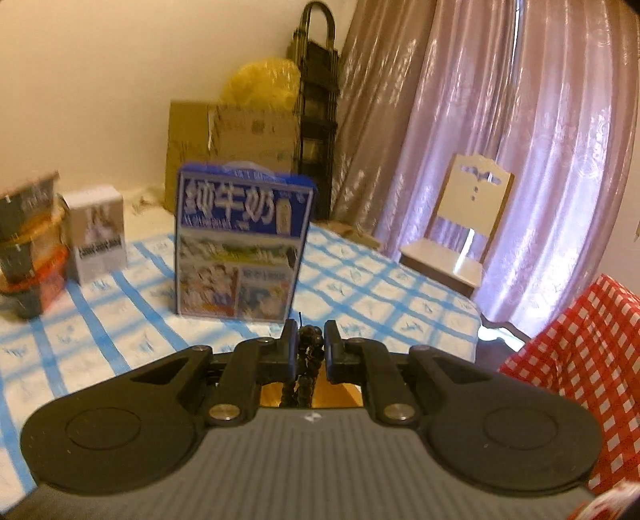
distance from camera to the spot at (294,244) ... 516 millimetres.
the spot at (120,169) or the spot at (541,206) in front ... The spot at (120,169).
camera range to the spot at (293,250) ... 520 millimetres.
relative depth the spot at (125,173) wrt the spot at (414,380) ... 960 millimetres.
range to the spot at (551,130) ... 1122 millimetres.
